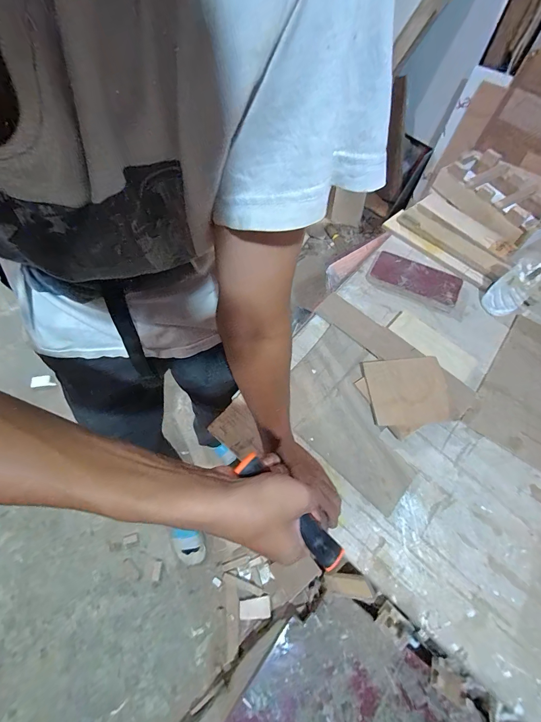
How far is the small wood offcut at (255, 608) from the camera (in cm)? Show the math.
Opposite edges: (239, 607), (271, 607)
Real span ≈ 10.2 cm
Span in the image = 271 − 239 = 32 px
Focal length ≈ 320 px
Depth = focal length × real span ÷ span in the image = 320 × 10.2 ÷ 32 = 102.0 cm
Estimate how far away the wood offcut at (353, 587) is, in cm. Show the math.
Opposite edges: (324, 581), (376, 593)
Real span ≈ 15.2 cm
Span in the image = √((376 − 324)² + (593 − 581)²) = 53 px
Depth = focal length × real span ÷ span in the image = 320 × 15.2 ÷ 53 = 91.8 cm
